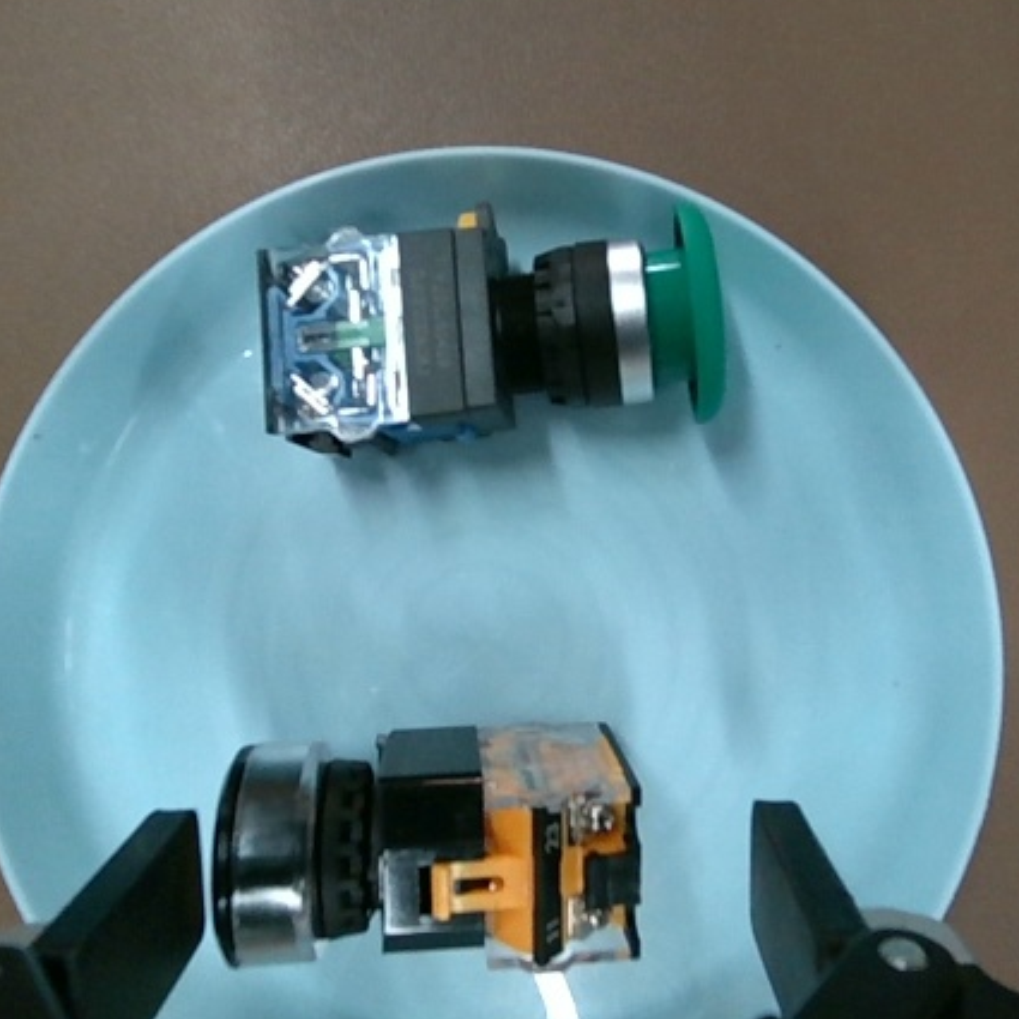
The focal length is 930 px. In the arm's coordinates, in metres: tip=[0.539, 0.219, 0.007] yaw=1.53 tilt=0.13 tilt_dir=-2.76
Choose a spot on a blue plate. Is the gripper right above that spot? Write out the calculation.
Blue plate: pixel (758, 588)
Where the gripper would land: (481, 824)
Offset right in the image ≈ 0.051 m
Offset up in the image ≈ 0.039 m
Image right, in the arm's axes = (cos(yaw), sin(yaw)) = (cos(1.53), sin(1.53)) = (0.041, 0.999)
Image up, in the arm's axes = (-sin(yaw), cos(yaw)) = (-0.999, 0.041)
Move = offset right * image right + offset up * image up = 0.051 * (0.041, 0.999) + 0.039 * (-0.999, 0.041) = (-0.037, 0.053) m
Goal = tip + move = (0.539, 0.219) + (-0.037, 0.053) = (0.502, 0.272) m
Distance to move = sqrt((-0.037)^2 + 0.053^2) = 0.065 m
Lined up (within 0.02 m)? 0.065 >= 0.02, so no
